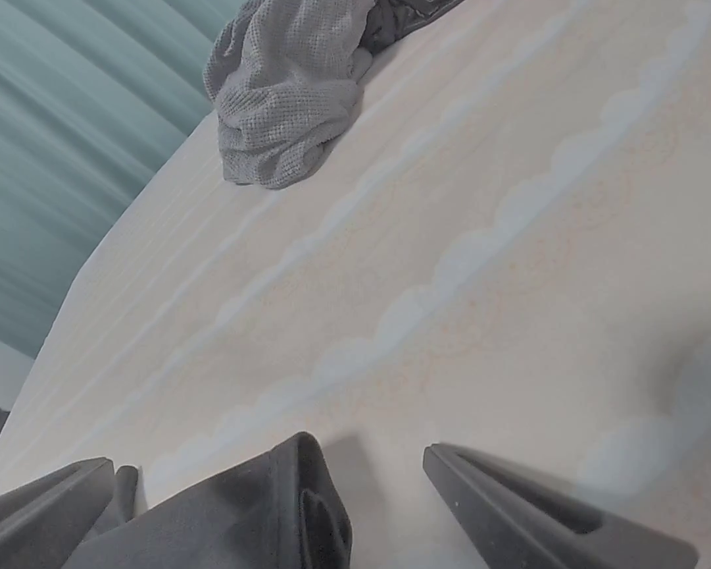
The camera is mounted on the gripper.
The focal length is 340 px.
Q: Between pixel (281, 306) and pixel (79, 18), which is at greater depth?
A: Pixel (79, 18).
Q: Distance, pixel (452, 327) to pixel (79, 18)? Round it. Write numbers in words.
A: One hundred sixty-four centimetres.
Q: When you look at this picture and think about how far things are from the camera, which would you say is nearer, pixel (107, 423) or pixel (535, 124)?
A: Pixel (535, 124).
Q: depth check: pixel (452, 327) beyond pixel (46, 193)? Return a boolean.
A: False
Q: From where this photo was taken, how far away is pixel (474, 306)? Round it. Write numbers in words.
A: Eleven centimetres.
